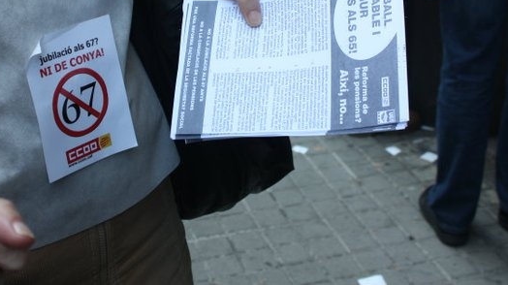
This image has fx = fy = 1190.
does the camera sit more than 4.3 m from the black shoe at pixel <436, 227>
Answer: No
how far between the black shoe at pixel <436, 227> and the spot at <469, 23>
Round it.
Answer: As the crow flies, the black shoe at pixel <436, 227> to the spot at <469, 23> is 0.6 m.
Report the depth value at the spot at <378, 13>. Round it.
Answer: The depth of the spot at <378, 13> is 1.9 m.
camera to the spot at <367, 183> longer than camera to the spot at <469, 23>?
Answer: Yes
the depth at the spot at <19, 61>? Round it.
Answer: The scene depth at the spot at <19, 61> is 1.8 m.
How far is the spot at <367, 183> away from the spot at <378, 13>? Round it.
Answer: Measured in 3D, the distance from the spot at <367, 183> to the spot at <378, 13> is 1.7 m.
